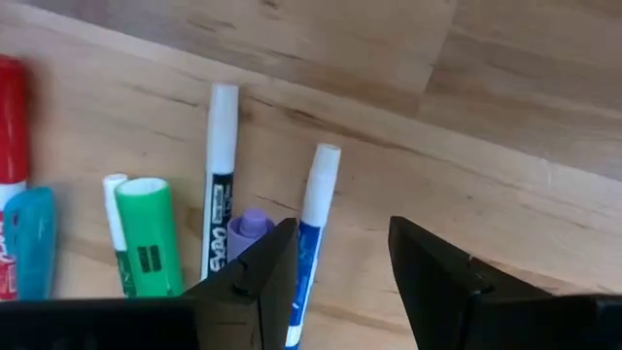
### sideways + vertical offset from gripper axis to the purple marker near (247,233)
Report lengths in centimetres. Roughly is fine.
Left by 4 cm, down by 1 cm

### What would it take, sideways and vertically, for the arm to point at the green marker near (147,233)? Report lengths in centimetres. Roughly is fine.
Left by 7 cm, down by 1 cm

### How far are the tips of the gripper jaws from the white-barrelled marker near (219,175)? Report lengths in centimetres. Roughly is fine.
5 cm

